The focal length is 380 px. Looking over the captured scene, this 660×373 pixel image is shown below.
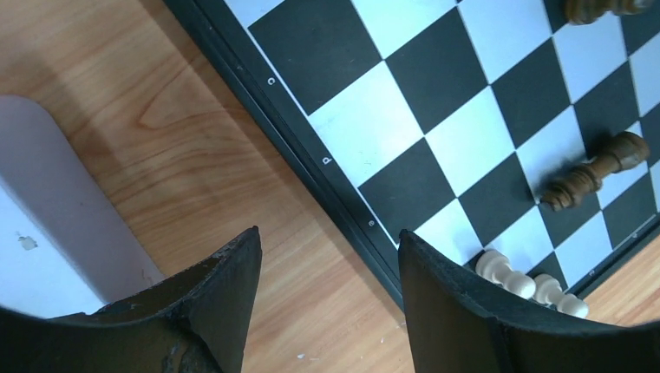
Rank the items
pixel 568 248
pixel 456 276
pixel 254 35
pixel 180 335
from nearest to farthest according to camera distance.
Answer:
pixel 180 335, pixel 456 276, pixel 254 35, pixel 568 248

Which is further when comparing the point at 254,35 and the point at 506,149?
the point at 506,149

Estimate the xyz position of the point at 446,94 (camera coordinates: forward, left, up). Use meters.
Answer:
(0.157, -0.049, 0.039)

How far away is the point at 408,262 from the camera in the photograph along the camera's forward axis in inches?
5.07

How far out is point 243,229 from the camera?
165mm

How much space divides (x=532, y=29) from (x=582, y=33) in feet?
0.091

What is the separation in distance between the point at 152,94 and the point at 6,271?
0.085m

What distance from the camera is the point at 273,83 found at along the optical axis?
139mm

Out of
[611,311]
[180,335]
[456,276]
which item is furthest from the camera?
[611,311]

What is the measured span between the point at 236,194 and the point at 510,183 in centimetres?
13.0

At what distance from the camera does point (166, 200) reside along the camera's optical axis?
15.1 cm

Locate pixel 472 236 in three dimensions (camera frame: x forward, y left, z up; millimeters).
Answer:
(186, -71, -25)

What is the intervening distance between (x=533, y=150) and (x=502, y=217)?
0.036 meters

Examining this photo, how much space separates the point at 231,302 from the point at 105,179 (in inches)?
3.04

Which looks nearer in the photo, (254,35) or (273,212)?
(254,35)

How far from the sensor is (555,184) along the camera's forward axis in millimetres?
188

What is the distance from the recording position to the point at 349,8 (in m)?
0.136

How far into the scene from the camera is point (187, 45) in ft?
0.448

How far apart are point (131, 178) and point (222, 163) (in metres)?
0.034

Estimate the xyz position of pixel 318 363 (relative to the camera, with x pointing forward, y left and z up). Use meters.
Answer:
(0.202, 0.006, -0.097)

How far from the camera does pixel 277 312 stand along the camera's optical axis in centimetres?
18.4

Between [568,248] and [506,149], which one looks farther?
[568,248]

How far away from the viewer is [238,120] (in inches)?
5.92
